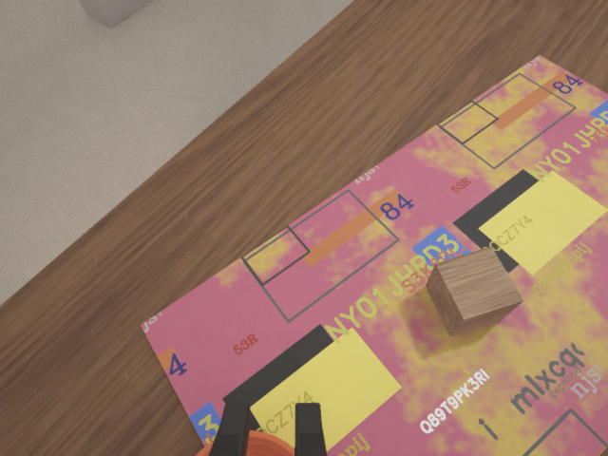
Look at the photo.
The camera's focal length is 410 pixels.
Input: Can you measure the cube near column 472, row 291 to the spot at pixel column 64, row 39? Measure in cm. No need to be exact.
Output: As the crow flies, the cube near column 472, row 291 to the spot at pixel column 64, row 39 is 212cm.
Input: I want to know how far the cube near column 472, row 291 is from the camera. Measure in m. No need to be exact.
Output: The camera is separated from the cube near column 472, row 291 by 0.26m.
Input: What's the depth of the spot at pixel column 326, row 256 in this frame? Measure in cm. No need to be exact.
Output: The depth of the spot at pixel column 326, row 256 is 32cm.
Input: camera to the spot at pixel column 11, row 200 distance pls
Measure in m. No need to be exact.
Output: The depth of the spot at pixel column 11, row 200 is 1.37m.
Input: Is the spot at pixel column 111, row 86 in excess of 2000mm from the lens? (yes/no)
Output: no
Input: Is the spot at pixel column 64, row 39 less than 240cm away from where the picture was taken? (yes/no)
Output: yes
